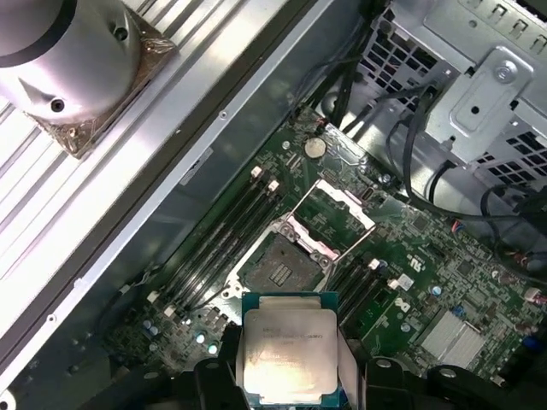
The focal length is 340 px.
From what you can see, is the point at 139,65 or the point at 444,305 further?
the point at 139,65

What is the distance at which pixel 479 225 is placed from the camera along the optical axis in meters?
0.330

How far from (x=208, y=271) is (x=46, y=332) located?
157 mm

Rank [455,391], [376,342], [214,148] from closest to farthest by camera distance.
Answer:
[455,391]
[214,148]
[376,342]

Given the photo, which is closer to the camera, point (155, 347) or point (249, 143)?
point (249, 143)

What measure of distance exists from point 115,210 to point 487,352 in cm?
33.6

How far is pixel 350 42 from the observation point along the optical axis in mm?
330

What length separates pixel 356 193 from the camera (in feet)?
1.060

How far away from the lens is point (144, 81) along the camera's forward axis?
1.163 feet

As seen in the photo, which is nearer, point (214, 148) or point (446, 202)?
point (214, 148)

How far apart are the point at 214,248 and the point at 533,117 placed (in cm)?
27.8

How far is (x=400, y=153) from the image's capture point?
0.338 metres

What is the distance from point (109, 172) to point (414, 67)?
1.014ft

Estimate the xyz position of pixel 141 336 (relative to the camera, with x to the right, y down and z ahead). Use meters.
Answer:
(-0.122, 0.120, 0.317)

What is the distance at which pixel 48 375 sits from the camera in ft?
0.697

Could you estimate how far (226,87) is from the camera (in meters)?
0.179

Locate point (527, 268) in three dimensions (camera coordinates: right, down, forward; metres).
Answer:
(0.242, 0.057, 0.317)

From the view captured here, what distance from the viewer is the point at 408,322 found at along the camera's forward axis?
31.3 centimetres

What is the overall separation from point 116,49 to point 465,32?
0.298 m

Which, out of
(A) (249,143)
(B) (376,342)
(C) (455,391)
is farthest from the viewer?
(B) (376,342)

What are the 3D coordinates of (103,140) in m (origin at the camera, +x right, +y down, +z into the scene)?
(-0.177, -0.072, 0.357)

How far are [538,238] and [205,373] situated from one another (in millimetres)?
325

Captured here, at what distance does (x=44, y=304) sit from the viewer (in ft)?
0.566
